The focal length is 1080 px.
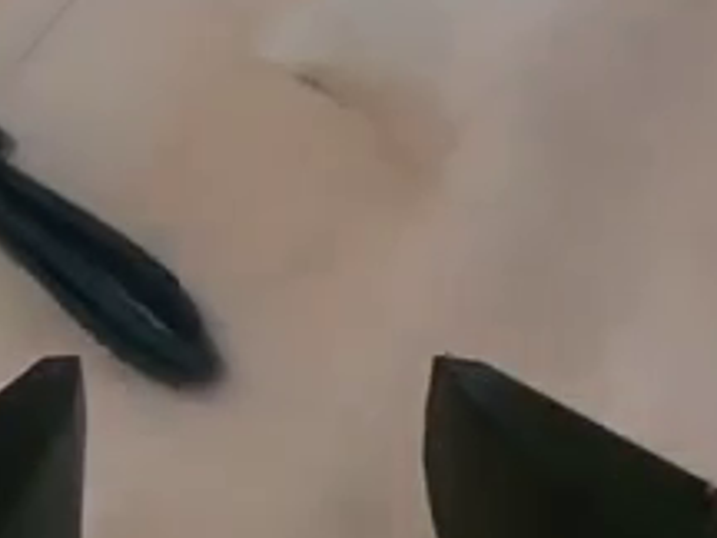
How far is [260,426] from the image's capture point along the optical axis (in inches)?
7.24

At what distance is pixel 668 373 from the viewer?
0.201 meters

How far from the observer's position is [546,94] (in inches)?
8.39

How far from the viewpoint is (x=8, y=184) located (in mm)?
179

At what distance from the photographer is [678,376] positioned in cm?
20.1

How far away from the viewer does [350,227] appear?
0.198 metres

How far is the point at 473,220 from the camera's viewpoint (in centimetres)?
20.2

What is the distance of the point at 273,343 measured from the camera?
0.189m

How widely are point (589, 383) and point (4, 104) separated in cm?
11.5

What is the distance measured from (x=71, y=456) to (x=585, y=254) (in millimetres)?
134

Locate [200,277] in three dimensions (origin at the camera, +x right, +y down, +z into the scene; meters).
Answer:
(-0.028, 0.001, 0.190)

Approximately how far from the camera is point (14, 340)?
180mm

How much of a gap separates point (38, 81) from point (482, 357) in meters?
0.095

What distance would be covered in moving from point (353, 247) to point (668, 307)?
0.057 m

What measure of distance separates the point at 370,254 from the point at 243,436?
0.131 feet

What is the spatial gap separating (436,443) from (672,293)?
110mm

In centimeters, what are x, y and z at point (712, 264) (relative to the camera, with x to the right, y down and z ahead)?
(6.2, -0.1, 20.9)

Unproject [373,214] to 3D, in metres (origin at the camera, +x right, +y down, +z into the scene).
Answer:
(0.002, -0.010, 0.199)
